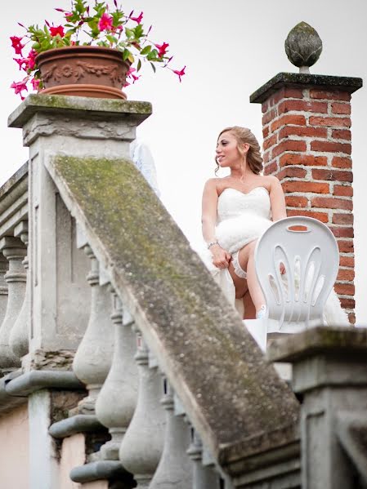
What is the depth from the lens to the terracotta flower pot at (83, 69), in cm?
847.1
